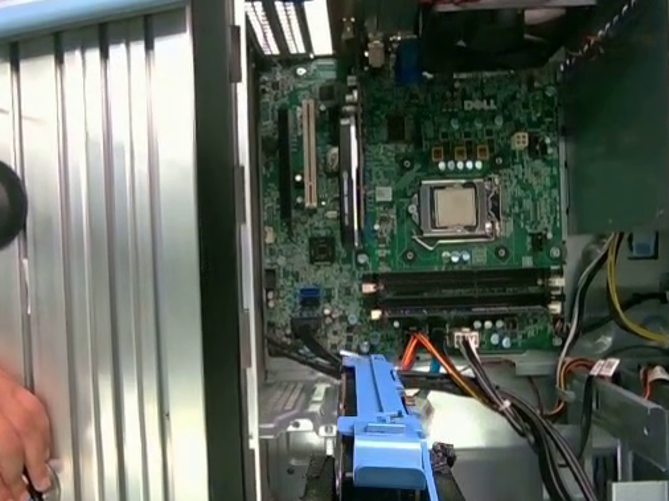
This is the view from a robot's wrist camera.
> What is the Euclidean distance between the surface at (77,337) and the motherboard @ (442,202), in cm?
33.2 cm
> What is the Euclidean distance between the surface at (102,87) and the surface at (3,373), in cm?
26.0 cm
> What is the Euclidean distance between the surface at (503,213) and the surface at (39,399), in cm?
42.8 cm
